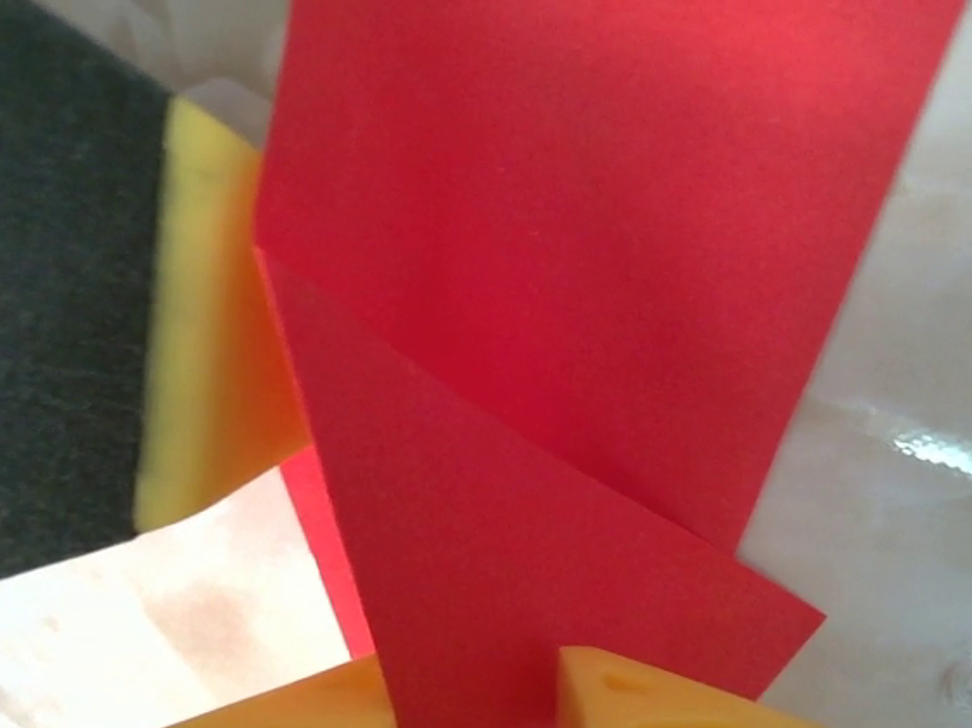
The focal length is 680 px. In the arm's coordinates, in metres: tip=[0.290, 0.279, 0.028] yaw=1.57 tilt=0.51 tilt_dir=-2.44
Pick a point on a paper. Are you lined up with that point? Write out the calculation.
Paper: at (505, 573)
Where the gripper would land: (493, 679)
Gap right in the image ≈ 0.006 m
Gap up in the image ≈ 0.020 m
Image right, in the arm's axes = (cos(yaw), sin(yaw)) = (cos(1.57), sin(1.57)) = (0.001, 1.000)
Image up, in the arm's axes = (-sin(yaw), cos(yaw)) = (-1.000, 0.001)
Move = gap right · image right + gap up · image up = 0.006 · (0.001, 1.000) + 0.020 · (-1.000, 0.001) = (-0.020, 0.006) m
Goal = tip + move = (0.290, 0.279) + (-0.020, 0.006) = (0.270, 0.285) m
Distance to move = √((-0.020)² + 0.006²) = 0.021 m
Lined up (within 0.02 m)? 0.021 ≥ 0.02, so no
